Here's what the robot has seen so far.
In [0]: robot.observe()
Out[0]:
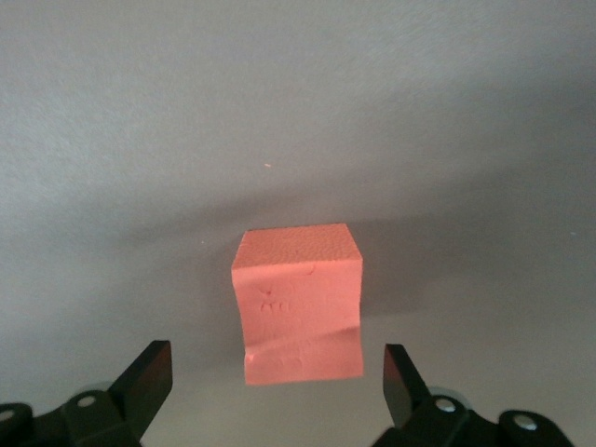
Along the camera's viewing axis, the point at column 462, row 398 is 25 cm out.
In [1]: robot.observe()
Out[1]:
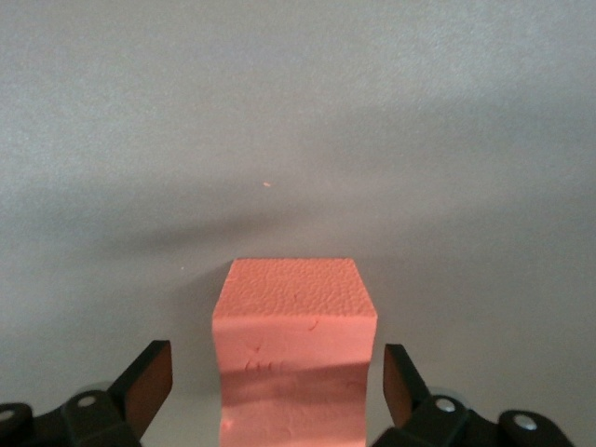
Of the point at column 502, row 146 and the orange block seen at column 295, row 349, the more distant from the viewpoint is the point at column 502, row 146.
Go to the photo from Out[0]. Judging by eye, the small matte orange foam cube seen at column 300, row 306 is 17 cm from the camera.
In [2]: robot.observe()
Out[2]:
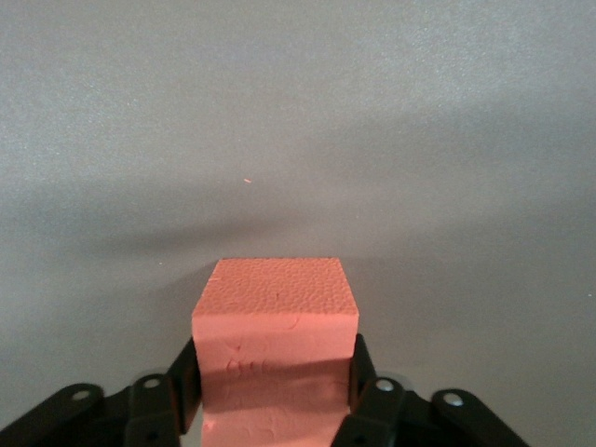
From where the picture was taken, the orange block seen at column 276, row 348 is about 13 cm away.
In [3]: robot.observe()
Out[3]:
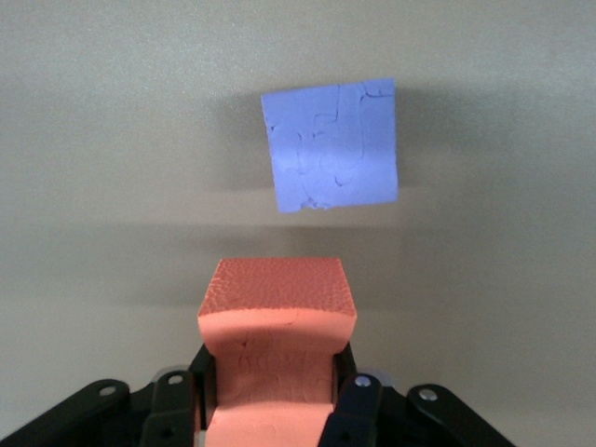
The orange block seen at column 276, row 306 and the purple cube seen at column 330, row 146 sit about 8 cm from each other.
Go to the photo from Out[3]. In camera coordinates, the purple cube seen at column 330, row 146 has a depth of 17 cm.
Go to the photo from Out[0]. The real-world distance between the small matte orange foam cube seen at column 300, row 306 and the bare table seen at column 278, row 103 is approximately 11 cm.
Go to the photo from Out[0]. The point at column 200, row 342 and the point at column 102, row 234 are 9 cm apart.
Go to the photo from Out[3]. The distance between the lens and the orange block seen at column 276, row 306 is 13 cm.
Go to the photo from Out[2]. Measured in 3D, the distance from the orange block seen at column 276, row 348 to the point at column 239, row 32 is 13 cm.
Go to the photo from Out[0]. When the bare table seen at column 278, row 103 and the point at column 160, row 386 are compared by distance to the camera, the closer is the point at column 160, row 386.
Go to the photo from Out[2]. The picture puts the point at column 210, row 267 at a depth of 18 cm.
